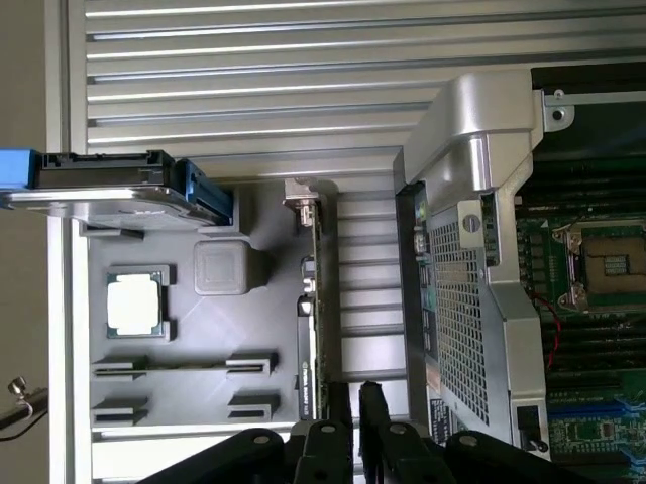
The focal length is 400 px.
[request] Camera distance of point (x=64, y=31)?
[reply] Roughly 369 mm from the viewpoint.
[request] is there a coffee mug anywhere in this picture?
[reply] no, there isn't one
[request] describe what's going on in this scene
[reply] a dark gripper reaches in from the bottom over a grey tray holding computer parts in slots and holders. to the right is an open computer or server with green circuit boards and an empty-looking cpu socket. ridged silvery panels run along the top.
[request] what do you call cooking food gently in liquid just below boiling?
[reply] simmering
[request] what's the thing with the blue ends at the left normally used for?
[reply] it looks like a hard drive in a caddy, which is used for storing data in a computer.
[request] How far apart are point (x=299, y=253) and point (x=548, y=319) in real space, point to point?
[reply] The distance is about 217 mm.
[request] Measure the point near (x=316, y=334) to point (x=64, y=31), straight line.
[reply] The distance is about 368 mm.
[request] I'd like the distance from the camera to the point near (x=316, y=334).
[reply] The point near (x=316, y=334) sits about 270 mm away.
